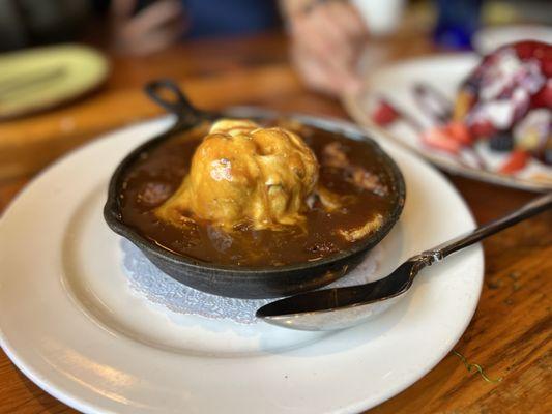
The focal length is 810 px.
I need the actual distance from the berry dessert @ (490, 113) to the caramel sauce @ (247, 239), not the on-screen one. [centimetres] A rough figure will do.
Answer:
27 cm
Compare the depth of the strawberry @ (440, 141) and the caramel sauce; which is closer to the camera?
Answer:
The caramel sauce
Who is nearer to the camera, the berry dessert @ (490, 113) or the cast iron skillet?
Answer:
The cast iron skillet
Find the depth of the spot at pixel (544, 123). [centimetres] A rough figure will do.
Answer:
60 cm
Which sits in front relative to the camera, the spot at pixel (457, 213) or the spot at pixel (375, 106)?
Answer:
The spot at pixel (457, 213)
